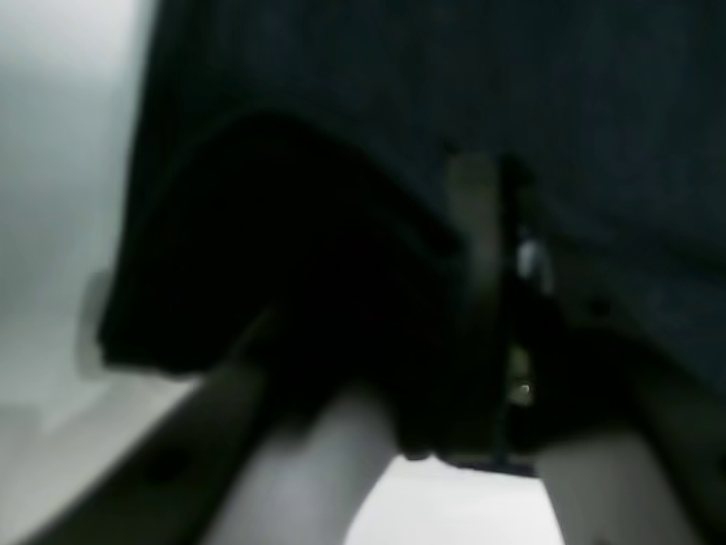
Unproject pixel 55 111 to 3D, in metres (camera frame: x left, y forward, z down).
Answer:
(0.072, 0.177, -0.039)

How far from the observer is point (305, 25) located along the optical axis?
0.604ft

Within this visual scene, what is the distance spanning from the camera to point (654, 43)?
19.1cm

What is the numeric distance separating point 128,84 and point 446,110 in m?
0.08

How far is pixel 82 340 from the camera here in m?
0.18

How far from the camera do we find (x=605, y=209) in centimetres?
17.4

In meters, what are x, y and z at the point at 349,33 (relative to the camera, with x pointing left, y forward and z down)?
(0.003, 0.187, -0.064)

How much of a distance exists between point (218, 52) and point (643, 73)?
0.376ft

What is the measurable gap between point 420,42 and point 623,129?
0.196 ft

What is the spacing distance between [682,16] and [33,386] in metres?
0.20

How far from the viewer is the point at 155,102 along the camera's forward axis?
17.9 centimetres

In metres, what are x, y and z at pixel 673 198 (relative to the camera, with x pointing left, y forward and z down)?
(-0.081, 0.174, -0.019)

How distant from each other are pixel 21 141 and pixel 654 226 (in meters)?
0.16

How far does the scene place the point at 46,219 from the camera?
178 mm

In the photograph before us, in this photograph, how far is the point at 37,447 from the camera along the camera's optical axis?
180mm

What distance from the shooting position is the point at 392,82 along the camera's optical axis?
189mm

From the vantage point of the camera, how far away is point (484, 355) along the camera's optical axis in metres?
0.10

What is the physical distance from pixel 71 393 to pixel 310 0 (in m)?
0.11
